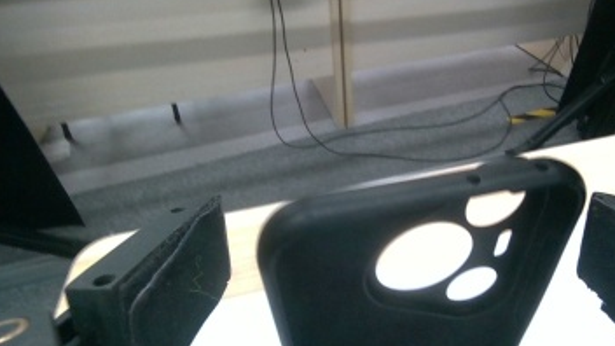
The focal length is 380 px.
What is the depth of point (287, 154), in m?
1.517
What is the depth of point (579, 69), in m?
1.283
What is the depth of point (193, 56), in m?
1.182
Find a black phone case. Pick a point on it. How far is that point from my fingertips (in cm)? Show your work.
Where the fingertips would meet: pixel (398, 210), depth ≈ 11.4 cm
Black phone case: pixel (376, 339), depth ≈ 11.3 cm
Forward = object depth - fingertip depth = 11.3 - 11.4 = -0.1 cm
Right of the fingertips ≈ -0.6 cm
Down from the fingertips ≈ 3.9 cm
Distance = √(forward² + right² + down²) = √((-0.1)² + (-0.6)² + 3.9²) = 3.9 cm
